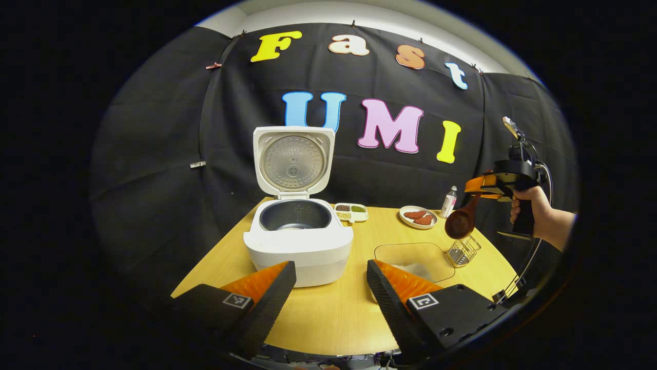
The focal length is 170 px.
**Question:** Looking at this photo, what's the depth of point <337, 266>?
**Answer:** That's 332 millimetres.

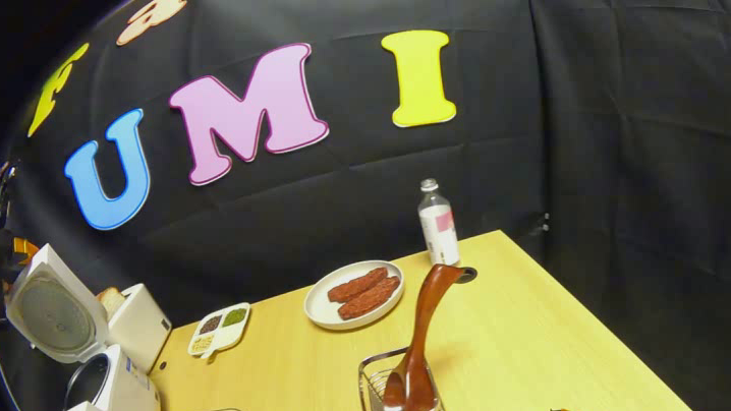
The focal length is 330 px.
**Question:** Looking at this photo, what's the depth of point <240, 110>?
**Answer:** That's 724 millimetres.

